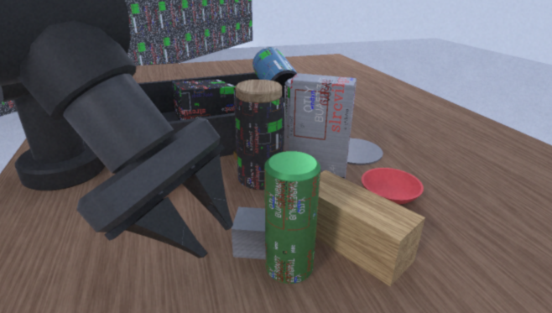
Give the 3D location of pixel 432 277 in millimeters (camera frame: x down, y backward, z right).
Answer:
(132, -377, 170)

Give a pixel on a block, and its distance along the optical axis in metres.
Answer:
[367,227], 0.364 metres

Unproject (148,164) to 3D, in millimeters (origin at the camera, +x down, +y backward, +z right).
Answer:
(6, -254, -93)

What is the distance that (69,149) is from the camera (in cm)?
53.0

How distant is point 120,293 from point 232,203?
0.598 feet

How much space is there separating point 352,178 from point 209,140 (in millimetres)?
323

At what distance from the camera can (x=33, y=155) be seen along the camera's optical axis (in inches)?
20.88

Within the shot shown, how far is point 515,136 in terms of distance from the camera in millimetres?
704

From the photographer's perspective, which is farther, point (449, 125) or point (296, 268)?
point (449, 125)

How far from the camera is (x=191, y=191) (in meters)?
0.299

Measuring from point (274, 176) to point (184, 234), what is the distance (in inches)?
3.58

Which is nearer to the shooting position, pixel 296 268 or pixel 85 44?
pixel 85 44

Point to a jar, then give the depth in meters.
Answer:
(257, 128), 0.472 meters

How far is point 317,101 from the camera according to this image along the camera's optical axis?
1.543 ft

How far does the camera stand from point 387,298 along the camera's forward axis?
0.353m

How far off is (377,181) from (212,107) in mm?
306

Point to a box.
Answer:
[202,98]

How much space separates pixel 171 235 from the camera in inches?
10.19

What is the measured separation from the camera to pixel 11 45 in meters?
0.215

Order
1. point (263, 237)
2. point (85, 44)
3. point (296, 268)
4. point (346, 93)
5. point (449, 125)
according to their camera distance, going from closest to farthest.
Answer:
point (85, 44), point (296, 268), point (263, 237), point (346, 93), point (449, 125)
